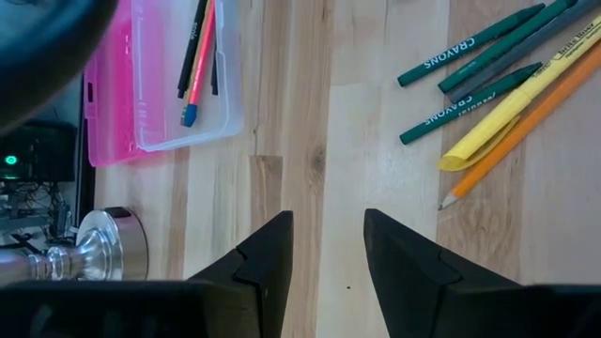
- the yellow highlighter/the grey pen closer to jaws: The yellow highlighter.
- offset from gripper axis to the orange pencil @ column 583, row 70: Right: 142mm; up: 51mm.
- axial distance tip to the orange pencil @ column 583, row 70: 76mm.
